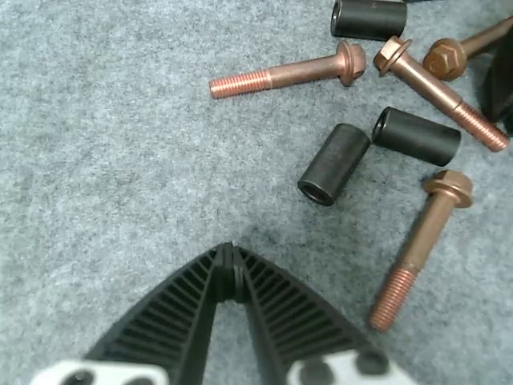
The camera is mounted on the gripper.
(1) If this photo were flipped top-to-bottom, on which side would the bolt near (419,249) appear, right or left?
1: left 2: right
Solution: 2
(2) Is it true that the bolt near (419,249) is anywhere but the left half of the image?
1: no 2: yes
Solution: 2
